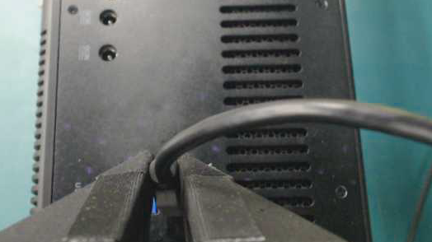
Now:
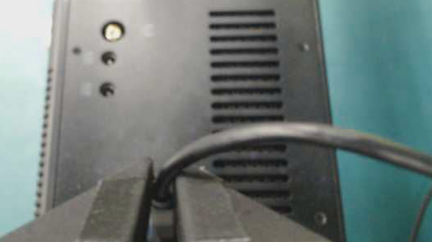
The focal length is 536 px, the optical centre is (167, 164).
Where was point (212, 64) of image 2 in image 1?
[222, 23]
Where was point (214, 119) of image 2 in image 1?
[226, 85]
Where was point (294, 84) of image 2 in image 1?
[313, 45]
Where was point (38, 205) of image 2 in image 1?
[36, 180]
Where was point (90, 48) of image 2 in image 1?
[87, 6]
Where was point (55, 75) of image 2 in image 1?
[50, 37]
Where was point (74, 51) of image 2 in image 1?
[70, 10]
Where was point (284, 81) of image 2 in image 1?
[302, 41]
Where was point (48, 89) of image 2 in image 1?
[42, 52]
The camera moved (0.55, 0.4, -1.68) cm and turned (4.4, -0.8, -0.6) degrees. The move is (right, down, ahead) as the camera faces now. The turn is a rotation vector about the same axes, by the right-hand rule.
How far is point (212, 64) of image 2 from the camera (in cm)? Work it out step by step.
Match in image 1: (222, 23)
Lens distortion: small
With the camera's turn undone = (222, 23) rotated by (-4.4, 0.8, 0.6) degrees = (230, 67)
Parallax in x = 230 - 212 = 18 px
Pixels from centre = 230 - 167 = 63 px
Depth = (focal length * move right - pixels from centre * move ahead) / parallax = (536 * 0.55 - 63 * (-1.68)) / 18 = (294.8 - (-105.84)) / 18 = 400.64 / 18 = 22.3 cm
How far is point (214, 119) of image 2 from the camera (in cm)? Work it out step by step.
Match in image 1: (226, 85)
Lens distortion: small
With the camera's turn undone = (226, 85) rotated by (-4.4, 0.8, 0.6) degrees = (234, 127)
Parallax in x = 234 - 214 = 20 px
Pixels from centre = 234 - 167 = 67 px
Depth = (focal length * move right - pixels from centre * move ahead) / parallax = (536 * 0.55 - 67 * (-1.68)) / 20 = (294.8 - (-112.56)) / 20 = 407.36 / 20 = 20.4 cm
